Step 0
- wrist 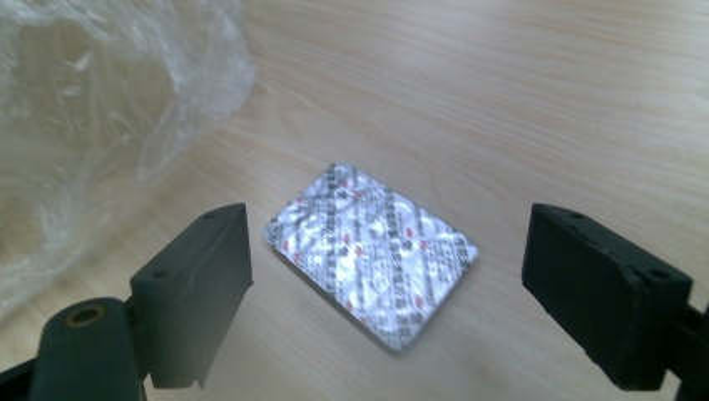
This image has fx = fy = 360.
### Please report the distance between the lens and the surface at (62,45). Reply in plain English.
Maybe 13.8 centimeters.

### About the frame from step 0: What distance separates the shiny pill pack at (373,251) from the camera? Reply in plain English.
Looks like 16.3 centimeters.

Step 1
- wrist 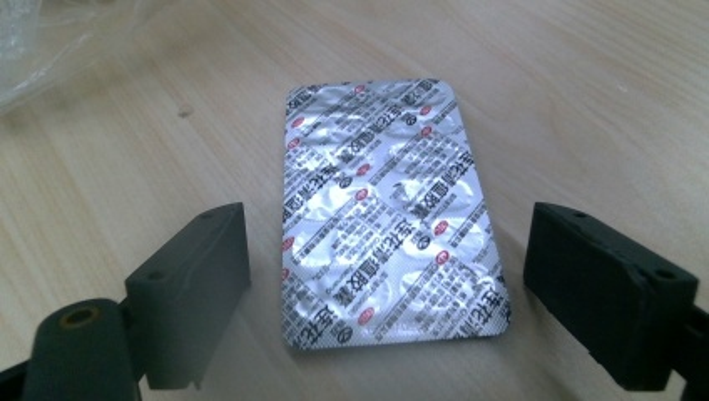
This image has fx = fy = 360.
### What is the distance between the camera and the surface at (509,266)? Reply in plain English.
Approximately 10.6 centimeters.

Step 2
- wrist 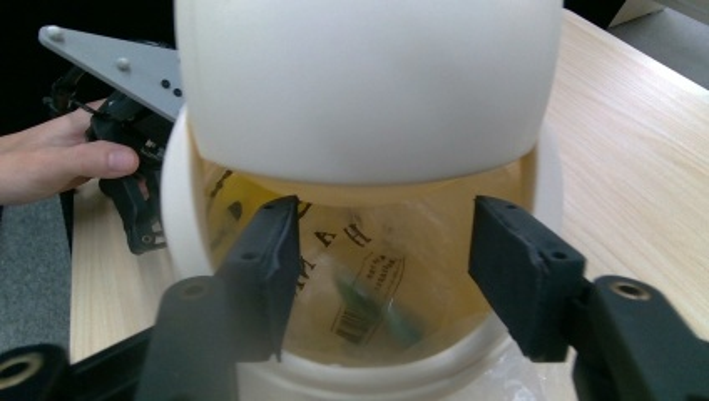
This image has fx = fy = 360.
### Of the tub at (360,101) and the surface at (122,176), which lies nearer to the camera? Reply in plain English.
Going with the tub at (360,101).

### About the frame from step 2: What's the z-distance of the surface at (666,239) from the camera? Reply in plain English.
27.0 centimeters.

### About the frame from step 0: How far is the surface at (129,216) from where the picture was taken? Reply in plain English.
About 20.3 centimeters from the camera.

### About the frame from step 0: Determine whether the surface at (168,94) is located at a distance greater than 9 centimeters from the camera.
Yes

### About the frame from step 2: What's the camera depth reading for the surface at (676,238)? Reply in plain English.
Approximately 27.1 centimeters.

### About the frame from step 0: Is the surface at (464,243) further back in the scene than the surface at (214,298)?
Yes

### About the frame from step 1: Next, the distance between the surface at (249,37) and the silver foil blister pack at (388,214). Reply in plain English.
I'd say 10.1 centimeters.

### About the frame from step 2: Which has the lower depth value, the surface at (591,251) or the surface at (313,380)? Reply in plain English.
The surface at (313,380) is the nearer one.

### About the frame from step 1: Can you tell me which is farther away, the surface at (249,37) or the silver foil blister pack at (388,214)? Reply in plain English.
That would be the surface at (249,37).

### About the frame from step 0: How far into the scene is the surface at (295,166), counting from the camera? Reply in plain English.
That's 20.8 centimeters.

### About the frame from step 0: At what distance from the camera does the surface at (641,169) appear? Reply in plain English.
About 17.9 centimeters from the camera.

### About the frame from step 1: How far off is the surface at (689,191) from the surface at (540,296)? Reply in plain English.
7.0 centimeters or so.

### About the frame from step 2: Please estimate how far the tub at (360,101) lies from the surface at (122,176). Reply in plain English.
It comes to 20.6 centimeters.

